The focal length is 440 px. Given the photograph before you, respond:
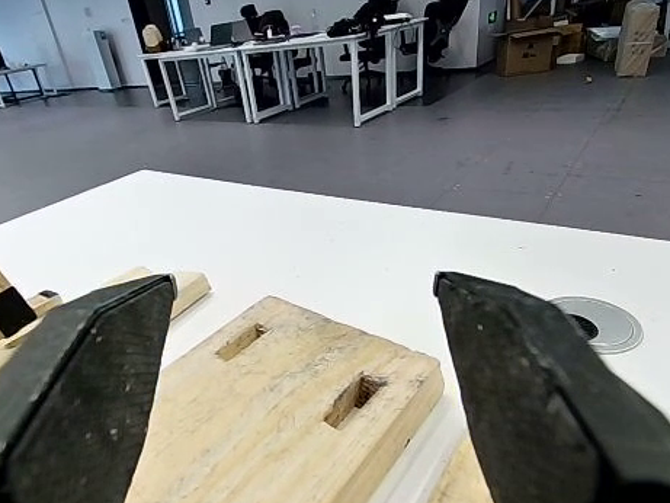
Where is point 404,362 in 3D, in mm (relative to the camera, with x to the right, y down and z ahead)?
(39, 63, 251)

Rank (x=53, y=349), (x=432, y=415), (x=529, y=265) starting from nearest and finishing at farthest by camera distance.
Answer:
(x=53, y=349), (x=432, y=415), (x=529, y=265)

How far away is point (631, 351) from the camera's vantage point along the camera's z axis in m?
0.27

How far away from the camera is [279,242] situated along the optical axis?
0.47 metres

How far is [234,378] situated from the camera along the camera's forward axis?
9.99 inches

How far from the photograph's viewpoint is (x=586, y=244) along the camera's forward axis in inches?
15.23

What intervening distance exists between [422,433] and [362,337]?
0.07 m

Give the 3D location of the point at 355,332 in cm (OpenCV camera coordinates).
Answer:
(1.3, 5.1, 28.0)

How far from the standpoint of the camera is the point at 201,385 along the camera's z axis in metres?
0.25

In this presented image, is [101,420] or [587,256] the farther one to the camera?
[587,256]

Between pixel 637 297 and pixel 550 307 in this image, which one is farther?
pixel 637 297

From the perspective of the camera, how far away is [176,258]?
1.535 feet

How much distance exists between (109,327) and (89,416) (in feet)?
0.04

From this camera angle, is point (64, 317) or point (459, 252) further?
point (459, 252)

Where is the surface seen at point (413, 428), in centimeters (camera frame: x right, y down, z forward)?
(4.0, 9.1, 23.0)

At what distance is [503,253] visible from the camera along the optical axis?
0.39 meters

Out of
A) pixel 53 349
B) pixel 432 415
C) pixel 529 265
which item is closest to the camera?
pixel 53 349

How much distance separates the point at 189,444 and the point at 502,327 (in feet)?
0.63

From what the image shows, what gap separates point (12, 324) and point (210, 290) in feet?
0.50

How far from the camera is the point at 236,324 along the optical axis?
304mm

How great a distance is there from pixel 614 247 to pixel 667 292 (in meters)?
0.07

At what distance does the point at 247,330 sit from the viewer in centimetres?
29.9

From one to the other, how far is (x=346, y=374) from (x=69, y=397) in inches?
7.82
